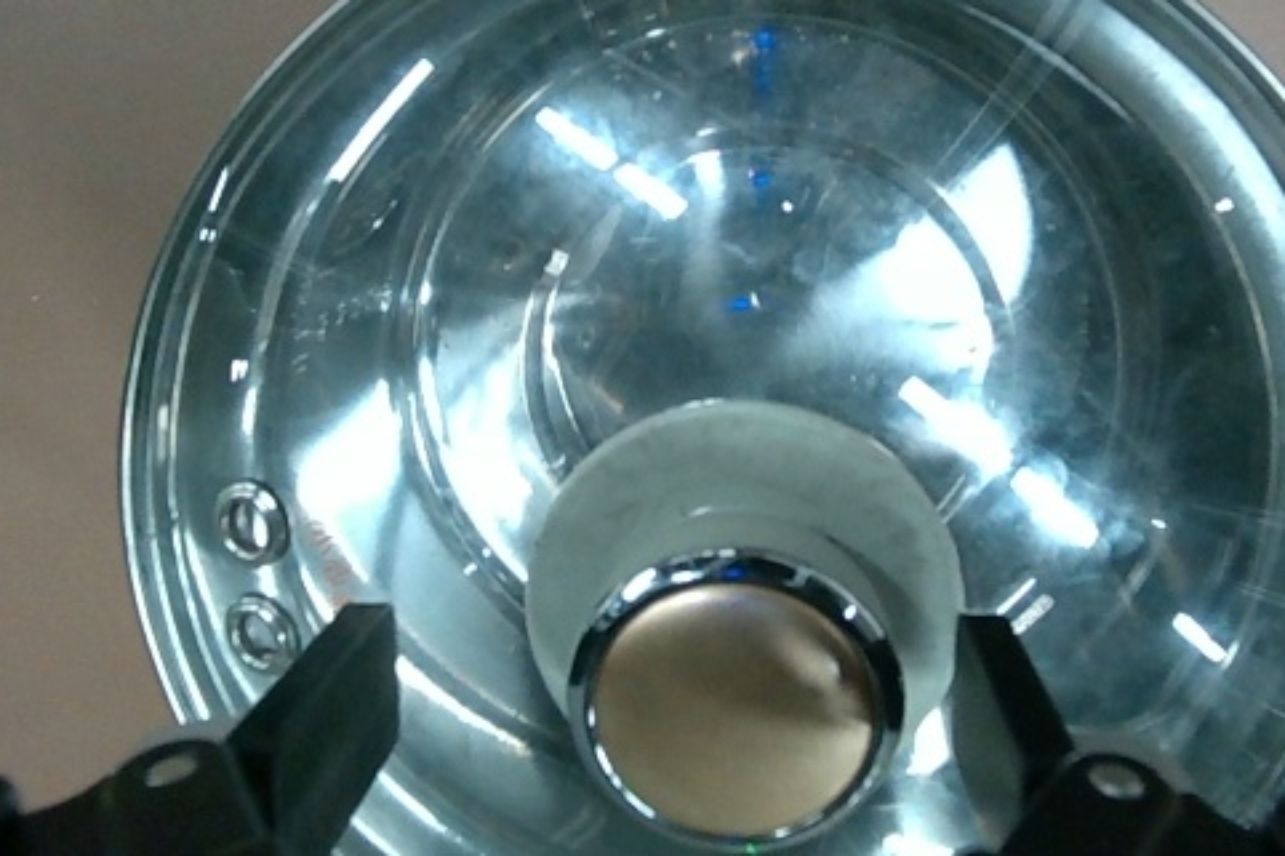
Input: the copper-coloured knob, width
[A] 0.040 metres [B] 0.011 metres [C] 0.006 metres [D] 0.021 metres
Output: [A] 0.040 metres
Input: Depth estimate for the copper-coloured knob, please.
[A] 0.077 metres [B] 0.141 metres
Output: [B] 0.141 metres
